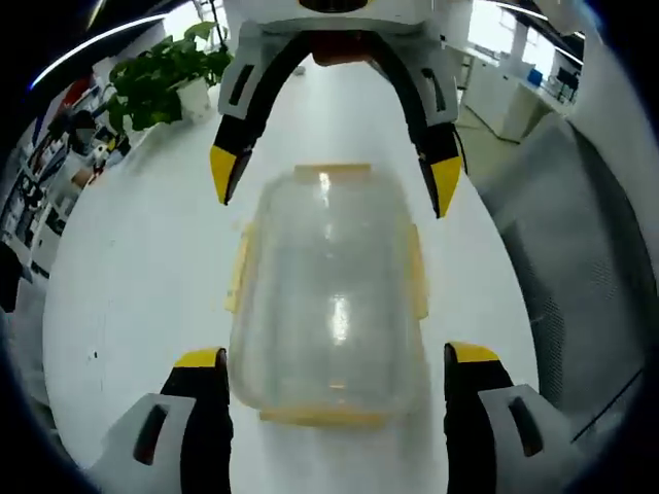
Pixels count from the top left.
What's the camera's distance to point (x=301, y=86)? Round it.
about 17 in
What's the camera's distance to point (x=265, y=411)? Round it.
about 6 in
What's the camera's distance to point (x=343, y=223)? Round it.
about 9 in
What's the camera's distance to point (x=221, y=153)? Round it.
about 5 in
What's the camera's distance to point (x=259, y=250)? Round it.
about 8 in
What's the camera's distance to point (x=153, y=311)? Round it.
about 7 in
